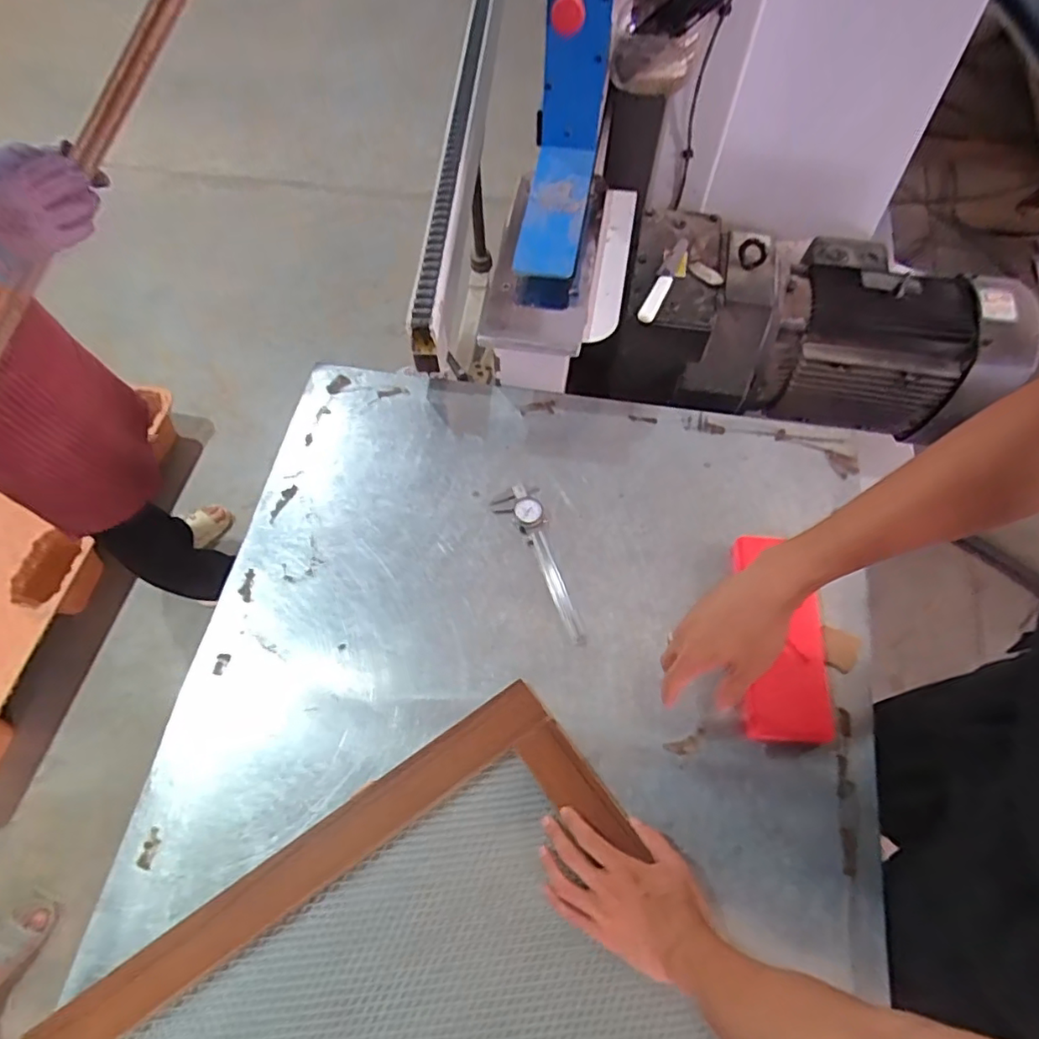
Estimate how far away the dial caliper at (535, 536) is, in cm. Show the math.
Edge pixels: (497, 496), (585, 642)
Real size: about 22.0 cm
Size in pixels = sqrt((585 - 497)^2 + (642 - 496)^2) = 170 px
Focal length: about 580 px
Depth = focal length * real size / size in pixels = 580 * 22.0 / 170 = 75.1 cm
